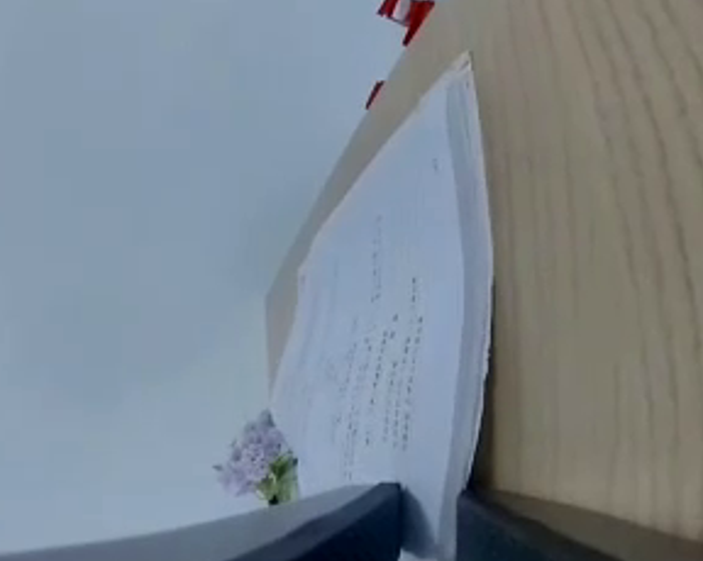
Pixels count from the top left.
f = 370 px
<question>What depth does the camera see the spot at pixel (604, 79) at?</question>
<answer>7.0 cm</answer>
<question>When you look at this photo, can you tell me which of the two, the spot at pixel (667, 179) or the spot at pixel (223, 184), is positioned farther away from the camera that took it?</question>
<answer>The spot at pixel (223, 184)</answer>
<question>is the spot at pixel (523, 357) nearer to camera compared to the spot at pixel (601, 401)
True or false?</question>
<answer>False</answer>
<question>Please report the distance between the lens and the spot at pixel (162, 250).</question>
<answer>82.0 cm</answer>
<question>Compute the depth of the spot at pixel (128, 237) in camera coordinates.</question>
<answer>80.4 cm</answer>
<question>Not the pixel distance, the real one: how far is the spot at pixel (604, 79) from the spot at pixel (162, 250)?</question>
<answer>89.2 cm</answer>
